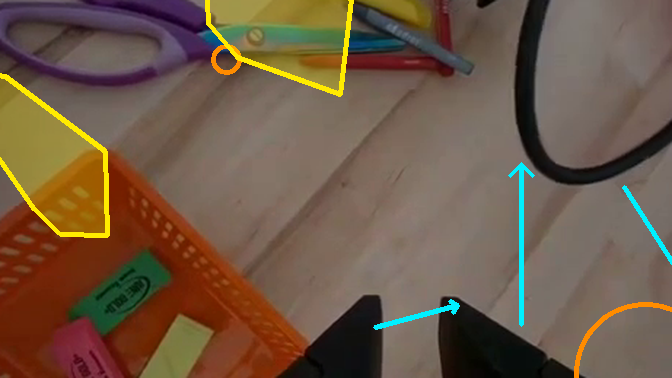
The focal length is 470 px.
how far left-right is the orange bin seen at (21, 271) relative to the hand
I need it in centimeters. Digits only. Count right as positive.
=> -16.8
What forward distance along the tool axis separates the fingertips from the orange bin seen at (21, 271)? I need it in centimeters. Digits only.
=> 9.6
